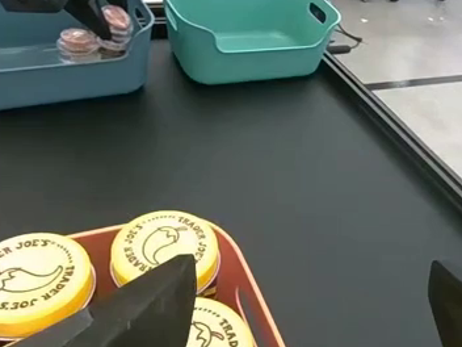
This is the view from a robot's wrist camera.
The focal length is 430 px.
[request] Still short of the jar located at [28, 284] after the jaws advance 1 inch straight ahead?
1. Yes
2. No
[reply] 1
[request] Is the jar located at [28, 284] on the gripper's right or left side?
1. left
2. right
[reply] 1
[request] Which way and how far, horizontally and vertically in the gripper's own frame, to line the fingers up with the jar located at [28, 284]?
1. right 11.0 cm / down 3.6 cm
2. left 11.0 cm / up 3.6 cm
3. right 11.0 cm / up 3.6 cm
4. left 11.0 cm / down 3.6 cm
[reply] 4
